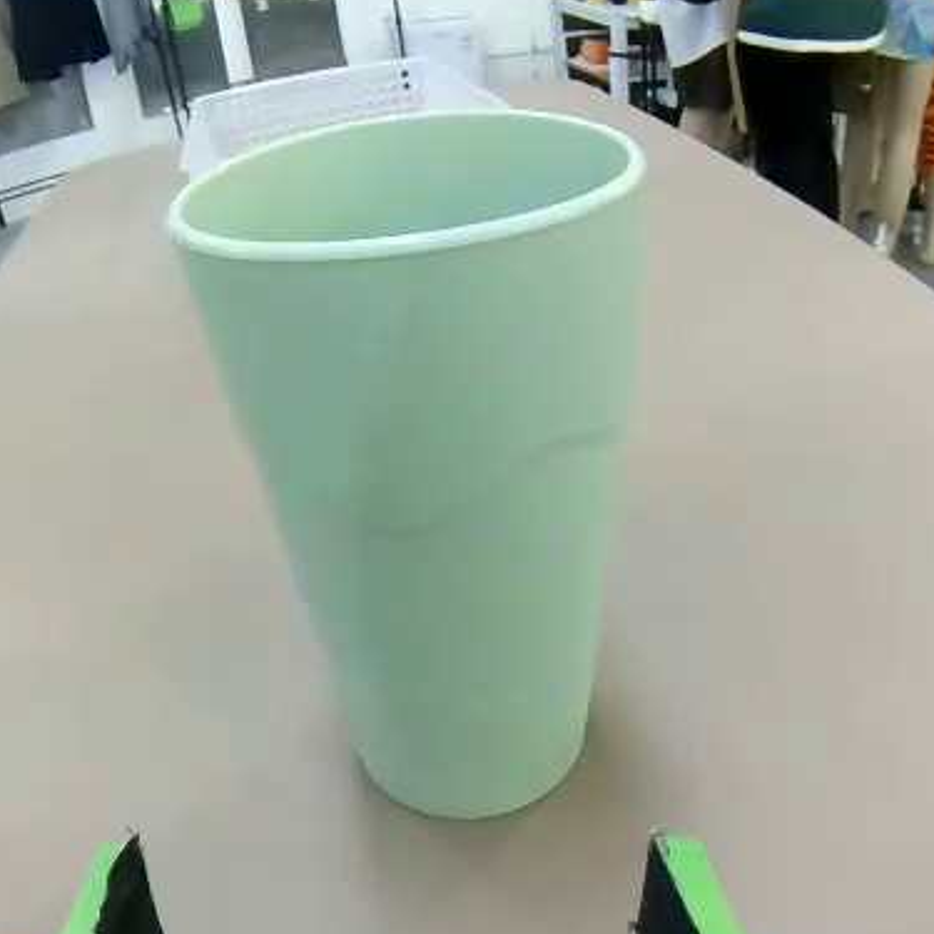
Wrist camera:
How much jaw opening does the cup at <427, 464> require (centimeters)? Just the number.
7.2
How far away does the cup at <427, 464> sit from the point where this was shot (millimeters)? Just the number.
149
